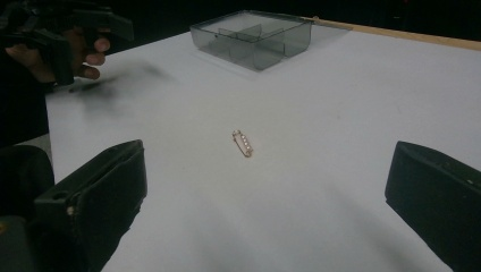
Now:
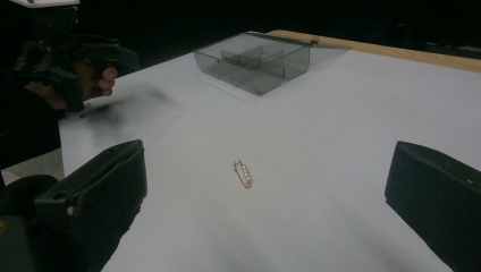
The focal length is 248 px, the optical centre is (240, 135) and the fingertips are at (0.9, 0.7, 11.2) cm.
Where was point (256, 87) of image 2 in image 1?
[256, 63]
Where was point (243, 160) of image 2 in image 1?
[242, 130]
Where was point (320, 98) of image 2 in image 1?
[321, 74]
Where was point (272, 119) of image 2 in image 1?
[272, 93]
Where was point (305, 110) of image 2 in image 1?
[306, 85]
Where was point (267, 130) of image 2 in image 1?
[266, 104]
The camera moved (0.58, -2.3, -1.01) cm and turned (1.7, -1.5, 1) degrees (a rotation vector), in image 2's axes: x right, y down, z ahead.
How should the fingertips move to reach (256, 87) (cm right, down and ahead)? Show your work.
Same point in image 1: (256, 63)
Lens distortion: small
Without the rotation = (256, 63) rotated by (-1.7, 1.5, -1) degrees = (261, 70)
Parallax in y = 70 - 87 = -17 px
Pixels from centre = 70 - 135 = -65 px
Depth = (focal length * move down - pixels from centre * move ahead) / parallax = (248 * (-2.3) - (-65) * (-1.01)) / (-17) = (-570.4 - 65.65) / (-17) = -636.05 / (-17) = 37.4 cm
Right of the camera ≈ 2.6 cm
Down from the camera ≈ -7.3 cm
From the fingertips = (right, down, depth) - fingertips = (2.6, -7.3, 37.4) - (0.9, 0.7, 11.2) = (1.7, -8.0, 26.2) cm
Between the fingers? no
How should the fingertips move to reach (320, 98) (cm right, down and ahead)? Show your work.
Same point in image 1: (321, 74)
Lens distortion: small
Without the rotation = (321, 74) rotated by (-1.7, 1.5, -1) degrees = (327, 80)
Parallax in y = 80 - 98 = -18 px
Pixels from centre = 80 - 135 = -55 px
Depth = (focal length * move down - pixels from centre * move ahead) / parallax = (248 * (-2.3) - (-55) * (-1.01)) / (-18) = (-570.4 - 55.55) / (-18) = -625.95 / (-18) = 34.8 cm
Right of the camera ≈ 11.4 cm
Down from the camera ≈ -5.3 cm
From the fingertips = (right, down, depth) - fingertips = (11.4, -5.3, 34.8) - (0.9, 0.7, 11.2) = (10.5, -6.0, 23.6) cm
Between the fingers? no
